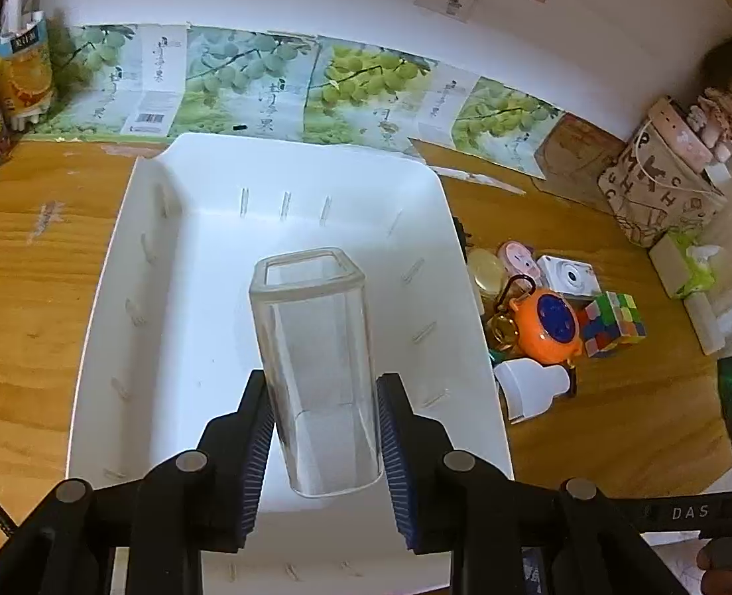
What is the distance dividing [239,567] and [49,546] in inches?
8.44

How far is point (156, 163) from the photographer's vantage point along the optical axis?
28.0 cm

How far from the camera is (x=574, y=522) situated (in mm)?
59

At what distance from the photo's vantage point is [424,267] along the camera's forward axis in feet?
1.106

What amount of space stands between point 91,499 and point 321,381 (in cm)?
6.4

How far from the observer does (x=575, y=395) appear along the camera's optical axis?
0.367 meters

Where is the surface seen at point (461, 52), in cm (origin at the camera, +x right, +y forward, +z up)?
(12.5, 42.7, 29.8)

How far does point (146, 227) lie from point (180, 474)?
0.881 ft

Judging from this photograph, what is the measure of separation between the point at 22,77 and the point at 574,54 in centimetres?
67.4

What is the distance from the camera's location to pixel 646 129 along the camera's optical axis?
500mm

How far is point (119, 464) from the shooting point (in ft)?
0.691

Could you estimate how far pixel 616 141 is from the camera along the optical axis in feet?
1.830

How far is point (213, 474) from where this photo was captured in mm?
71

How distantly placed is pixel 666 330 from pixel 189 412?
623mm

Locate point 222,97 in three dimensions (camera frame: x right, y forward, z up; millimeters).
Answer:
(-173, 437, 247)

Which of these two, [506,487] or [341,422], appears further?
[341,422]

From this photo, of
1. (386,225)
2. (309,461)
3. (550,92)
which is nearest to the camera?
(309,461)

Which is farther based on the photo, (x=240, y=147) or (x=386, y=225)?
(x=386, y=225)

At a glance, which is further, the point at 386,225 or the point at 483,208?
the point at 483,208

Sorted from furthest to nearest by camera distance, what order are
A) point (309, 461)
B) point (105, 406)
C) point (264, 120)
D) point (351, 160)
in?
point (264, 120) > point (351, 160) > point (105, 406) > point (309, 461)

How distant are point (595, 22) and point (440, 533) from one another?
0.583 m

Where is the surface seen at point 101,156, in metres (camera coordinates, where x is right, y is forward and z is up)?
(-0.273, 0.342, 0.147)

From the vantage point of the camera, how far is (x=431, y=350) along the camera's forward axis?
1.036 ft
